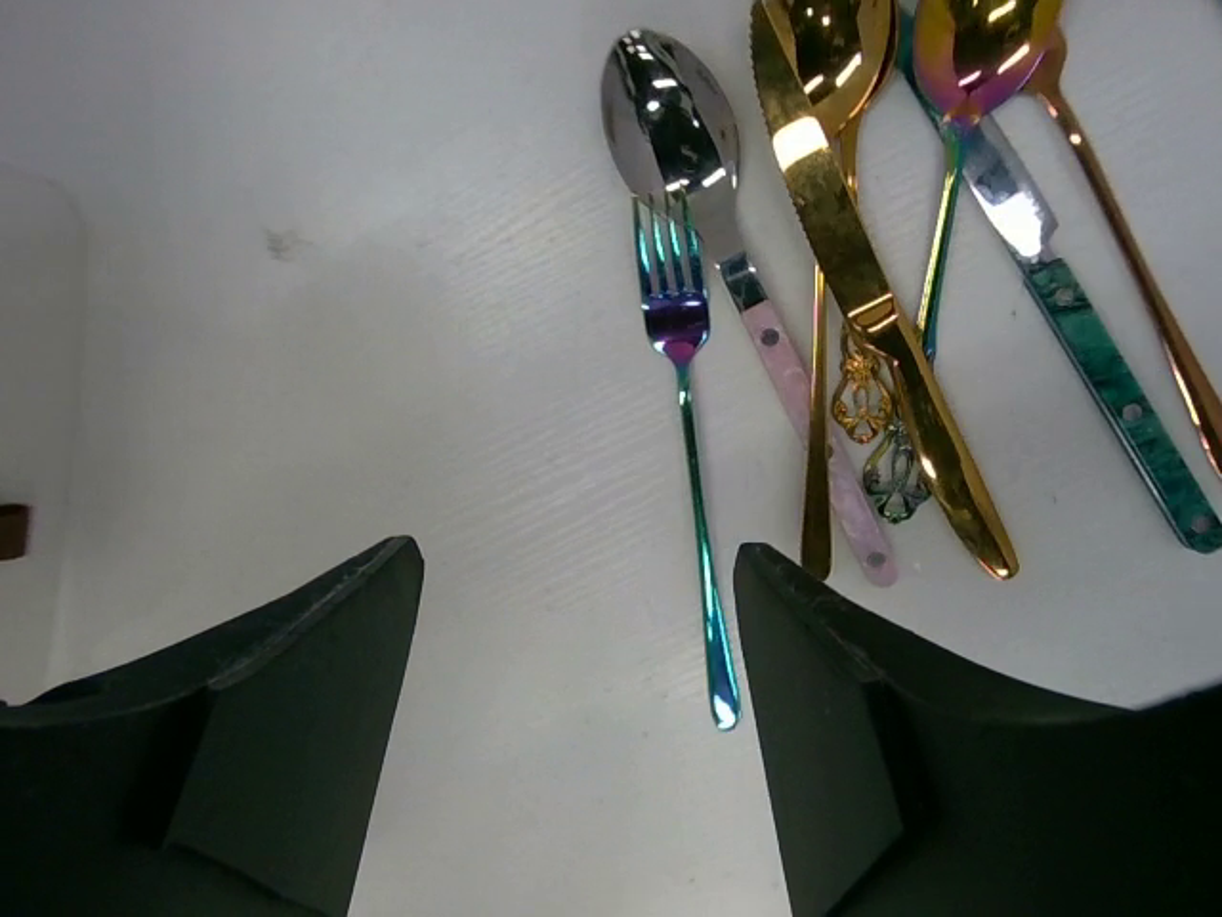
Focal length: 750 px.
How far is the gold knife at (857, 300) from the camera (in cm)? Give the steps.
Physical span ≈ 1.8 cm
Edge pixels: (840, 308), (889, 286)
Span in the image = sqrt((889 - 840)^2 + (308 - 286)^2) = 54 px
Distance from the camera = focal length * physical span / span in the image = 750 * 1.8 / 54 = 25.0 cm
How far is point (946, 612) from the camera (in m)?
0.283
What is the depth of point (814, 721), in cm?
9.5
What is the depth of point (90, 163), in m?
0.295
